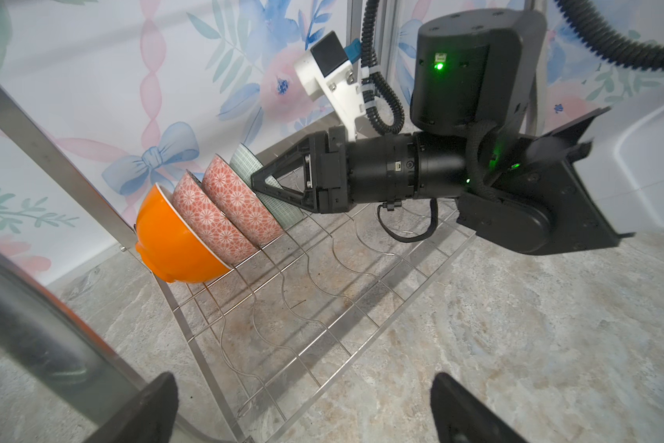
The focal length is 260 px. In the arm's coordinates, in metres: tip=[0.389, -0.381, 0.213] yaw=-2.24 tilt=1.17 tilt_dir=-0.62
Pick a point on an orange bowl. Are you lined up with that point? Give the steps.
Orange bowl: at (180, 245)
Where the gripper would land, going straight down: (329, 440)
Gap right in the picture ≈ -0.127 m
Gap up in the picture ≈ 0.134 m
Picture right, in the arm's axes = (cos(yaw), sin(yaw)) = (cos(-2.24), sin(-2.24)) = (-0.620, -0.784)
Picture up, in the arm's axes = (-sin(yaw), cos(yaw)) = (0.784, -0.620)
Move = gap right × picture right + gap up × picture up = -0.127 × (-0.620, -0.784) + 0.134 × (0.784, -0.620) = (0.184, 0.016) m
Target = tip + move = (0.389, -0.381) + (0.184, 0.016) = (0.573, -0.365) m
Length of the move = √(0.184² + 0.016²) = 0.185 m
Lined up (within 0.02 m)? 0.185 ≥ 0.02, so no
